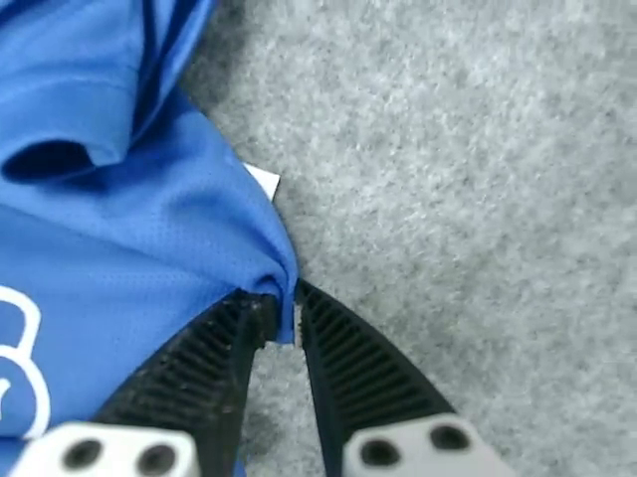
Query: Check: the small white tag at (263, 180) nearer than 15 cm to camera?
Result: Yes.
Query: Check: the surface at (125, 401) nearer than 6 cm to camera?
Result: No.
Query: Check: the surface at (207, 318) nearer than 23 cm to camera?
Result: Yes.
Query: Check: the surface at (302, 305) nearer than 27 cm to camera?
Result: Yes.
Query: Check: the surface at (152, 166) nearer than 20 cm to camera?
Result: Yes.
Query: Check: the surface at (260, 267) nearer than 7 cm to camera?
Result: No.
